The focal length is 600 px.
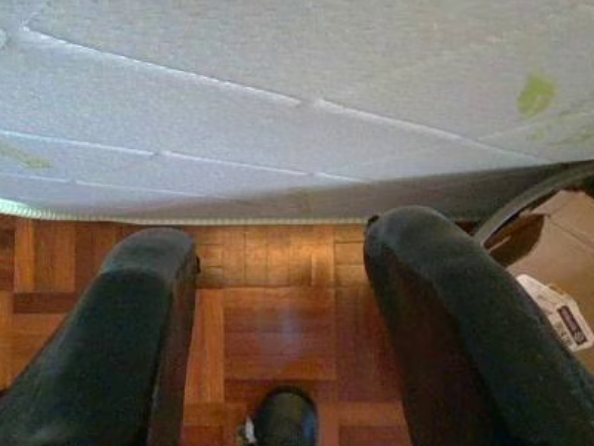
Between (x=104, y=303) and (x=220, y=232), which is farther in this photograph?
(x=220, y=232)

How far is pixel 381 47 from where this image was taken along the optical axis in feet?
0.594

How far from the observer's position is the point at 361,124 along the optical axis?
0.272 m

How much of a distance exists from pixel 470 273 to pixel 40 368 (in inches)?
2.03

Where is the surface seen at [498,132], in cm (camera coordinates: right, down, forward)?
(10.2, -4.6, 30.1)

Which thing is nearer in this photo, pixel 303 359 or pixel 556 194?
pixel 556 194

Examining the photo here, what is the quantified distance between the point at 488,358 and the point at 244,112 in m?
0.194

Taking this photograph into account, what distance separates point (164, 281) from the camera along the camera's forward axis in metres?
0.077

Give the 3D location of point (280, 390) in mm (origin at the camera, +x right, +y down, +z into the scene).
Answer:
(-20, 184, 660)

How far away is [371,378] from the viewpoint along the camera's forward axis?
0.663m

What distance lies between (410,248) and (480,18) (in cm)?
10.4

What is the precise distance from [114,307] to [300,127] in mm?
211

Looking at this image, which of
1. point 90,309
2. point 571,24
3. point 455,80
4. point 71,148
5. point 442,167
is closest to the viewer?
point 90,309

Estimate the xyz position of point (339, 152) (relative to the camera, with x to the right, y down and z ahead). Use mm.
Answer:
(23, -40, 330)

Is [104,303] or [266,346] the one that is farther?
[266,346]

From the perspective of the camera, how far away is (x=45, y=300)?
26.47 inches

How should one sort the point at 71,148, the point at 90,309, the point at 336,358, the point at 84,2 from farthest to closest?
1. the point at 336,358
2. the point at 71,148
3. the point at 84,2
4. the point at 90,309

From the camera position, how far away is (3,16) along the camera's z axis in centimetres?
15.2

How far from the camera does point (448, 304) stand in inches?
2.80

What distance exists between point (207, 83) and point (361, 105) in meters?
0.068

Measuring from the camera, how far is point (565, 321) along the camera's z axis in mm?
490

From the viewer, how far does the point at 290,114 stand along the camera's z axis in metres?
0.249

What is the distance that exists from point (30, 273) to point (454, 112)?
1.867ft
